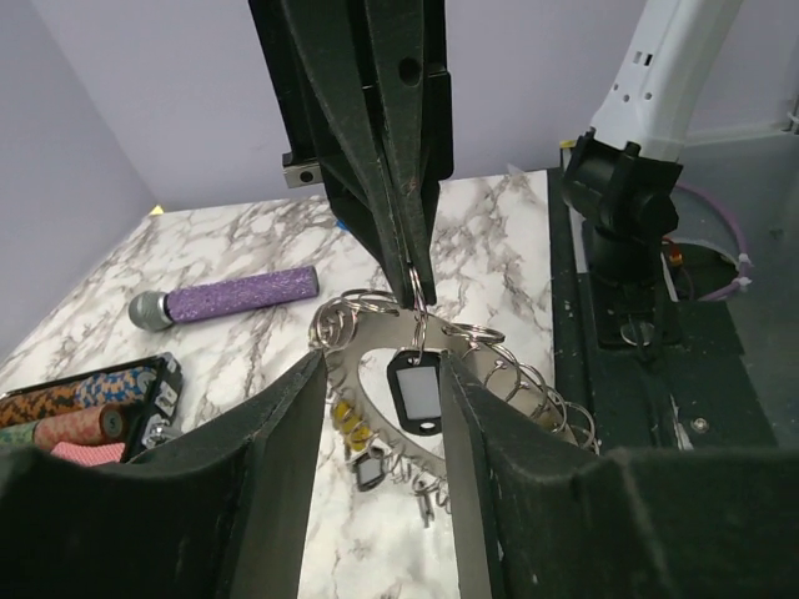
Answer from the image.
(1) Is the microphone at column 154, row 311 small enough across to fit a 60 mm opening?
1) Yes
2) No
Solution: 1
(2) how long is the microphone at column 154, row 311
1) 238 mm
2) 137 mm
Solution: 1
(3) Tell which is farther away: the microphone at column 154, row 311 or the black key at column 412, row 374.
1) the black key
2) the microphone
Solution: 2
